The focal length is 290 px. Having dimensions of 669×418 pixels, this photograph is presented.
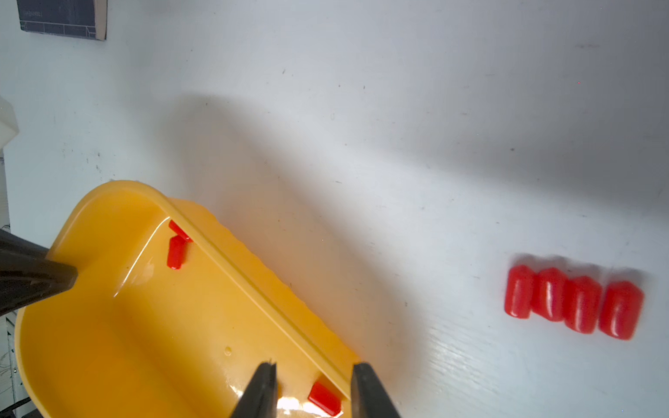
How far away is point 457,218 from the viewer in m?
0.17

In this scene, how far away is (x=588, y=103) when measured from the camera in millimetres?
144

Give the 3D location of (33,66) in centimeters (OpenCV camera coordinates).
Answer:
(-39.2, -17.2, 34.3)

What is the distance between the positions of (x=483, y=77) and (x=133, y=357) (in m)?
0.31

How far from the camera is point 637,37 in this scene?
13.6 cm

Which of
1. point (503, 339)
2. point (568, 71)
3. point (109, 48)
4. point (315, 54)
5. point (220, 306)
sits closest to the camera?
point (568, 71)

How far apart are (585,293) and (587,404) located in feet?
0.19

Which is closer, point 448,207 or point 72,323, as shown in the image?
point 448,207

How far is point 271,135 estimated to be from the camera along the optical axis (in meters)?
0.21

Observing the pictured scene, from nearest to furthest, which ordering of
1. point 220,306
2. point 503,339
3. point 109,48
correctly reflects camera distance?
1. point 503,339
2. point 220,306
3. point 109,48

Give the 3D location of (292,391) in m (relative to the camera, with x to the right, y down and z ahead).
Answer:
(-0.031, 0.123, 0.207)

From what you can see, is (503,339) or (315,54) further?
(315,54)

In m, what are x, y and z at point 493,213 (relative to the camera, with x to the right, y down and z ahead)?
(0.083, 0.002, 0.164)

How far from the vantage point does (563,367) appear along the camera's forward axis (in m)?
0.16

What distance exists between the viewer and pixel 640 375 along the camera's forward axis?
14.9 centimetres

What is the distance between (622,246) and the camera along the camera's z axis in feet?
0.48

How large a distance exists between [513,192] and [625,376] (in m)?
0.10

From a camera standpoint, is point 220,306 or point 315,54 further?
point 220,306

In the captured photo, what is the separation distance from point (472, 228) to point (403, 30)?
11.0 cm

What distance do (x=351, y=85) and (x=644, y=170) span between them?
5.62 inches

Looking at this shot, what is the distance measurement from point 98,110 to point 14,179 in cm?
26.8

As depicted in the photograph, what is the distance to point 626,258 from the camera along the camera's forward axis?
14.6 cm

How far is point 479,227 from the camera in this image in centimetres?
16.7
